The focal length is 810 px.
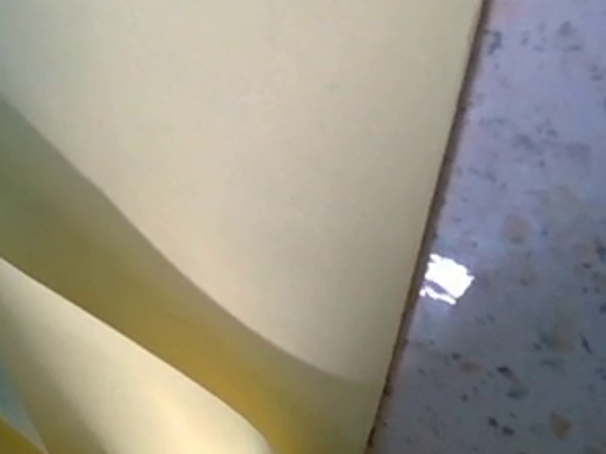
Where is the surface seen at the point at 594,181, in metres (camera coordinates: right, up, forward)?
(0.023, 0.004, 0.063)

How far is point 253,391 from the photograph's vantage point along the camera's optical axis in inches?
3.71

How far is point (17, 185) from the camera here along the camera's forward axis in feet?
0.370

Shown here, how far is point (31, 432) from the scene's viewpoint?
0.468 ft

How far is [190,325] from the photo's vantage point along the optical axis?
98 mm

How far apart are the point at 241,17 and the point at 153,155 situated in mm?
22

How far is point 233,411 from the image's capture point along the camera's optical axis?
0.096m

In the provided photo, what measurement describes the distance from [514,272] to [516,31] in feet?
0.067

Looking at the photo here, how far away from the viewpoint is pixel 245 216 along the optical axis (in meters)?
0.089

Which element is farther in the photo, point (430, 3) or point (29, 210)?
point (29, 210)

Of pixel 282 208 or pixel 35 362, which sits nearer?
pixel 282 208

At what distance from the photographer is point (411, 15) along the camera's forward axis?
0.069m

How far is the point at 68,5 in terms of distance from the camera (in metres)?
0.098

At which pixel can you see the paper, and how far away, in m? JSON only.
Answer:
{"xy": [224, 7], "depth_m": 0.082}

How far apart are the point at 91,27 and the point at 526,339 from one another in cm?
6.2

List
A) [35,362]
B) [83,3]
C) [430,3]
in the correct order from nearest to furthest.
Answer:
[430,3], [83,3], [35,362]

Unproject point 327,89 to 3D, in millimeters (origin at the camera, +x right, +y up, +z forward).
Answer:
(2, 13, 77)
